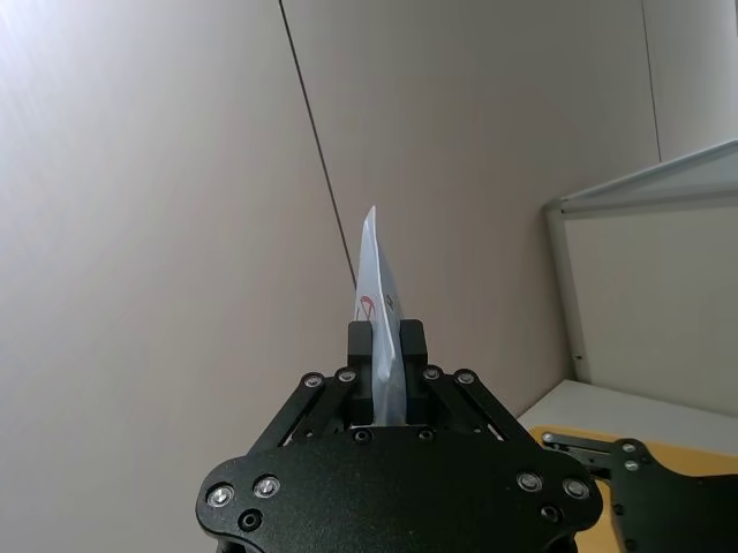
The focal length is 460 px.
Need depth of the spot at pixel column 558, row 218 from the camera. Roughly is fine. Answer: 66 centimetres
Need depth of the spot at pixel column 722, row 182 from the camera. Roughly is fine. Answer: 50 centimetres
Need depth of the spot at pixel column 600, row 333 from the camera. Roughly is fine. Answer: 67 centimetres
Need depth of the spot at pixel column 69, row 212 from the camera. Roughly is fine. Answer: 35 centimetres
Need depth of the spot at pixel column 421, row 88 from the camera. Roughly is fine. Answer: 52 centimetres
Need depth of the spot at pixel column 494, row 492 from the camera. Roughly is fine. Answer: 10 centimetres
